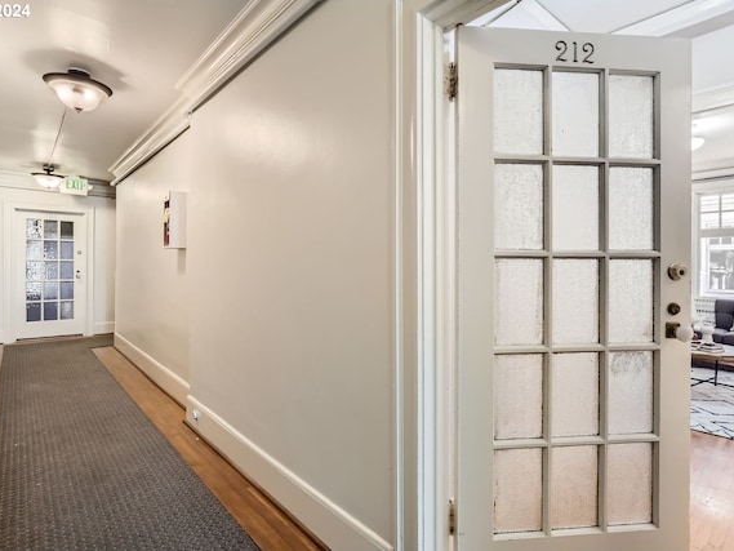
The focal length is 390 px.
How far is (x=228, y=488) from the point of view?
2.12 m

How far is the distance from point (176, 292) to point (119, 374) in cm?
158

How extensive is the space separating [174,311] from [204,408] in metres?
1.18

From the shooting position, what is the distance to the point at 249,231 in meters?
2.21

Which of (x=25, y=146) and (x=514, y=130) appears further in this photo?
(x=25, y=146)

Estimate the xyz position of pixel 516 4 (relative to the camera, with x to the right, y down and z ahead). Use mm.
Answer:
(682, -1232, 1738)

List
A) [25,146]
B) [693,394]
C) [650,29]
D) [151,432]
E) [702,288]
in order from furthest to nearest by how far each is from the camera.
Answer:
1. [702,288]
2. [25,146]
3. [693,394]
4. [151,432]
5. [650,29]

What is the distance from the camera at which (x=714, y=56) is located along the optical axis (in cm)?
256

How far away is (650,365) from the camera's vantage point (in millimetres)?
1442

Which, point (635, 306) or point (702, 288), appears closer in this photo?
point (635, 306)

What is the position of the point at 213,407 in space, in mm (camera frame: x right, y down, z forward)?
(-1019, 878, 2644)

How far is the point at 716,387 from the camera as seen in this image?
12.3 feet

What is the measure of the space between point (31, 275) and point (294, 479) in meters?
6.46

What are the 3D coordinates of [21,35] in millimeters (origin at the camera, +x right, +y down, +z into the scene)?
(-1973, -1373, 2318)

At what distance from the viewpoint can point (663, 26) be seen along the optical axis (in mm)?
2037

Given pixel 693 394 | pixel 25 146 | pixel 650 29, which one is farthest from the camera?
pixel 25 146

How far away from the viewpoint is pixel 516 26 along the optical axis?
191cm

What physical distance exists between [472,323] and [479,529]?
73 centimetres

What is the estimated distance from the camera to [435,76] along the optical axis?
129 centimetres

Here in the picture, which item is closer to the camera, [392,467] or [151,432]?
[392,467]

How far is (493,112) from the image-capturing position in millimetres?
1381

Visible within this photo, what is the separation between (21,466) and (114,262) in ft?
16.6

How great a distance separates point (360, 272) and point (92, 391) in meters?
3.57
